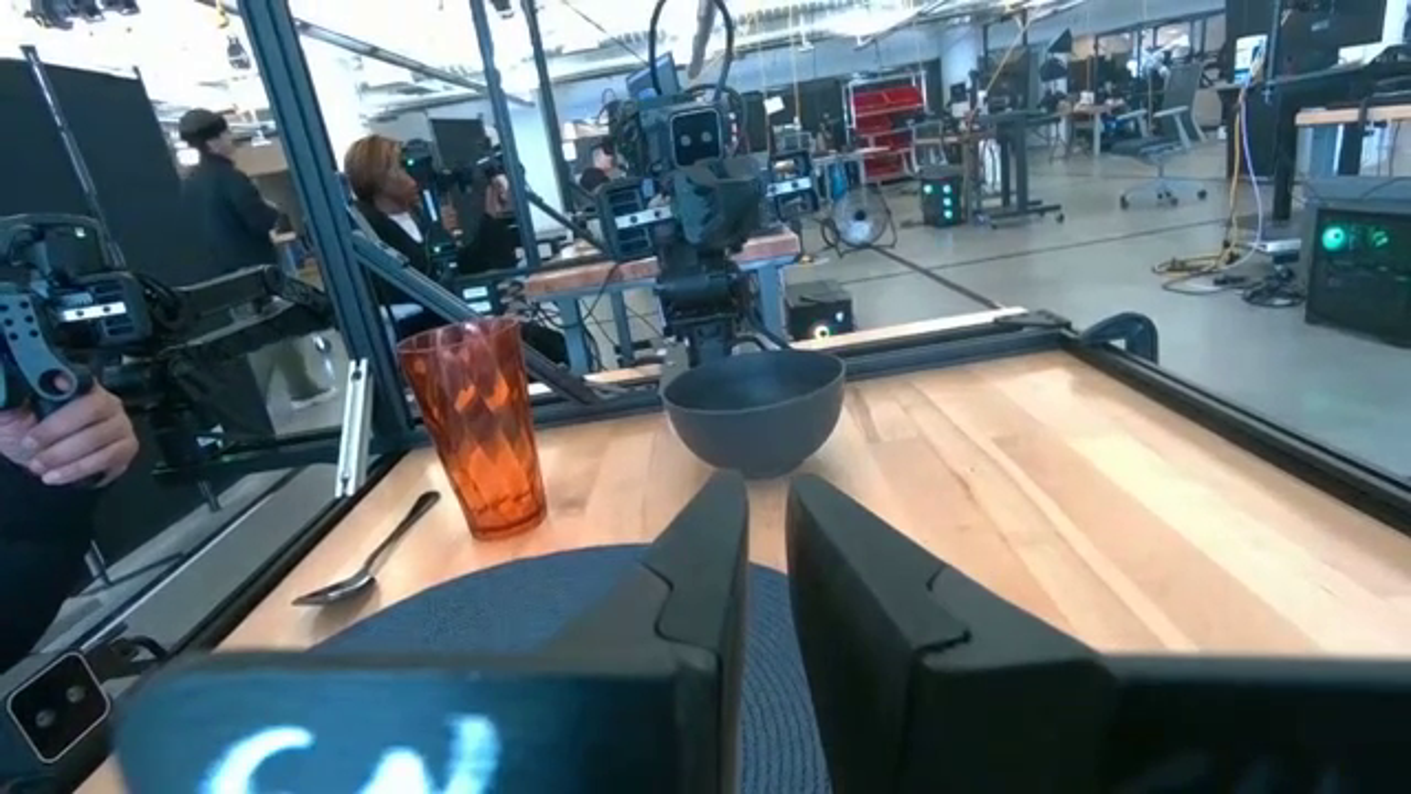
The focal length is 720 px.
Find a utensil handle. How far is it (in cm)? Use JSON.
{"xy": [428, 497], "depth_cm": 63.7}
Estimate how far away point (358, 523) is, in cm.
61.6
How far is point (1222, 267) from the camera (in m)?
3.137
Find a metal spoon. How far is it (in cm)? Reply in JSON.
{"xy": [340, 592], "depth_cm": 49.7}
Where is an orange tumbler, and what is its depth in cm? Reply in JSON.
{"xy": [464, 360], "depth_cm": 51.8}
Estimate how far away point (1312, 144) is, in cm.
271.7
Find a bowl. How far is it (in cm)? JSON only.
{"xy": [752, 440], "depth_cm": 54.0}
